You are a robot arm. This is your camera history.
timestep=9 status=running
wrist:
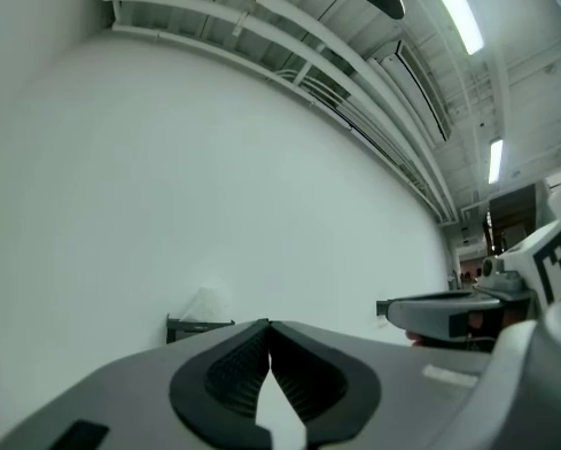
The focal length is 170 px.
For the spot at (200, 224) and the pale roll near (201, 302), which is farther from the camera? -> The spot at (200, 224)
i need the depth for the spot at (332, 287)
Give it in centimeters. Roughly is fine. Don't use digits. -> Seventy-eight centimetres
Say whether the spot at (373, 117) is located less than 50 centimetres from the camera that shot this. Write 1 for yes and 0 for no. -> 0
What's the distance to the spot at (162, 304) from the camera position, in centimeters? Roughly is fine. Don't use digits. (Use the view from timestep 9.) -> Forty centimetres
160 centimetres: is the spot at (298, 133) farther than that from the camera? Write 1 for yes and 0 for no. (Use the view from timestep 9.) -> 0
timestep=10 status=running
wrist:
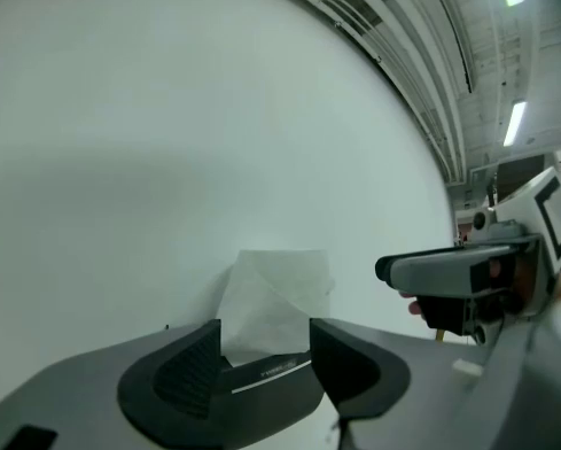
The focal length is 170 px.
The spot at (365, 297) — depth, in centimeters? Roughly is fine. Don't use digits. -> Thirty-seven centimetres
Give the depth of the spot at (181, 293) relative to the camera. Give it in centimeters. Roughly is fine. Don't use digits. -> Sixteen centimetres
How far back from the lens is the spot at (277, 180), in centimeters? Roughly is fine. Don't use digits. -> Twenty-seven centimetres
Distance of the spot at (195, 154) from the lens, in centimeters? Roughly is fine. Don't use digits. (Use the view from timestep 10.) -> Twenty centimetres
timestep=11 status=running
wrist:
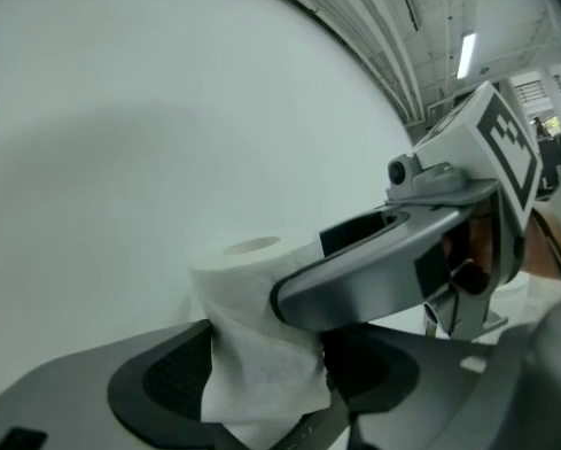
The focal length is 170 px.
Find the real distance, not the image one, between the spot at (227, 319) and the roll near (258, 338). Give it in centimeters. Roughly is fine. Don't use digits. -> Two centimetres
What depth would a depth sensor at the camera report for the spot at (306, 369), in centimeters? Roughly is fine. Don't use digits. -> Nine centimetres
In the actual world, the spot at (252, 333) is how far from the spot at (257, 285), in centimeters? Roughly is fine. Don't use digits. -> Three centimetres
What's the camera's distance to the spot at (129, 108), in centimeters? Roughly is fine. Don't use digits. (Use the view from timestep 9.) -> Forty-eight centimetres
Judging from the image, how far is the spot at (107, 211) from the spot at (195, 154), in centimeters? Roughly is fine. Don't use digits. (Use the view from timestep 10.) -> Twelve centimetres
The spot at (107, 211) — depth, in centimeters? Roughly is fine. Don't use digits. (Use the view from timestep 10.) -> Thirteen centimetres
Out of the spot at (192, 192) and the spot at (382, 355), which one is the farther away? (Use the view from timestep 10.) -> The spot at (192, 192)
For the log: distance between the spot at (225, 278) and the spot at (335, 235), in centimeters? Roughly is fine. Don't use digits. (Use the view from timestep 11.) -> Ten centimetres
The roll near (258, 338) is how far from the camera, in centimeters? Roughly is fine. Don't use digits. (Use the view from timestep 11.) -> Nine centimetres
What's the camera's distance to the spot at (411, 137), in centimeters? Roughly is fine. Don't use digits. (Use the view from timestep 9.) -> One hundred forty centimetres
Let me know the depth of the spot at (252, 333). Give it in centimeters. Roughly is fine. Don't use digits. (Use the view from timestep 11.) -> Nine centimetres
